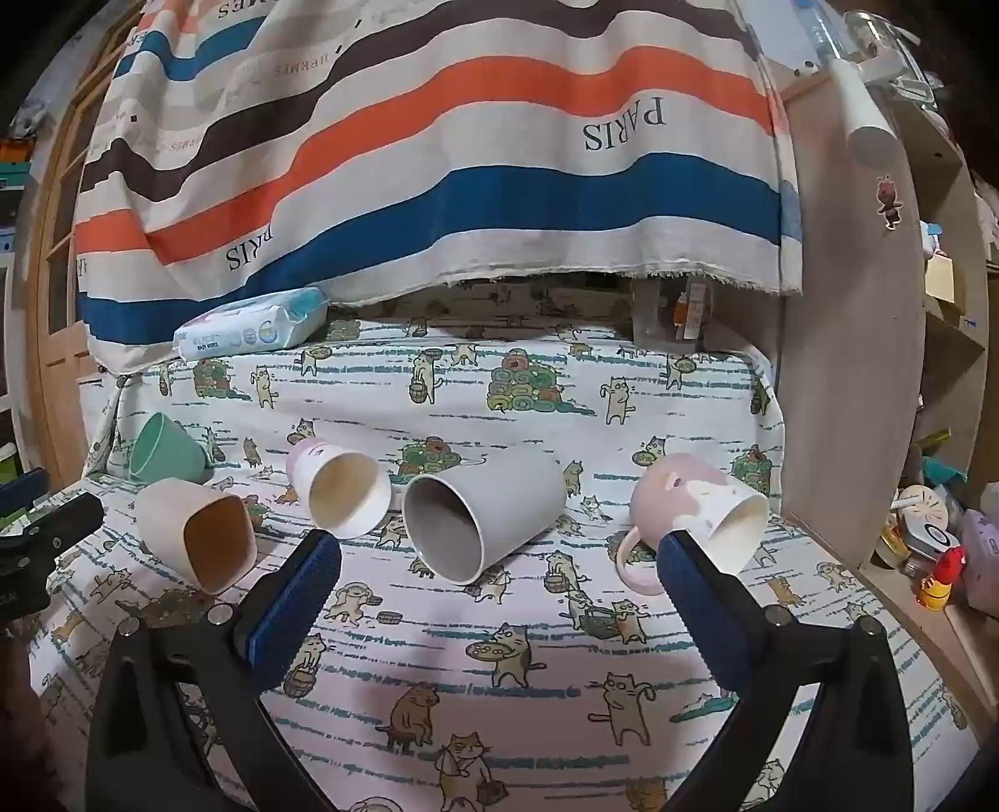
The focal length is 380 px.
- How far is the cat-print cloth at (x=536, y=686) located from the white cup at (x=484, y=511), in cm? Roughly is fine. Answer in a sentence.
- The estimated distance from the white cup at (x=484, y=511) to the cat-print cloth at (x=536, y=686) is 11 cm.
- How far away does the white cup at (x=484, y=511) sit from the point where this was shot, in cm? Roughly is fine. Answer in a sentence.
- The white cup at (x=484, y=511) sits 24 cm from the camera.
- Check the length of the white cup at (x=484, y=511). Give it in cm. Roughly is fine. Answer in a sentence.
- The length of the white cup at (x=484, y=511) is about 13 cm.
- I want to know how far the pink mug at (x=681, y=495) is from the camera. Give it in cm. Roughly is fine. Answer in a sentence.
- The distance between the lens and the pink mug at (x=681, y=495) is 25 cm.
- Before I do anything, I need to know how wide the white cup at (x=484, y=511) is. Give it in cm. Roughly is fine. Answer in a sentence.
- For the white cup at (x=484, y=511), the width is 7 cm.
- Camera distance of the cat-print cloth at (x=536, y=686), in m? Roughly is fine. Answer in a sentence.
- The distance from the camera to the cat-print cloth at (x=536, y=686) is 0.17 m.
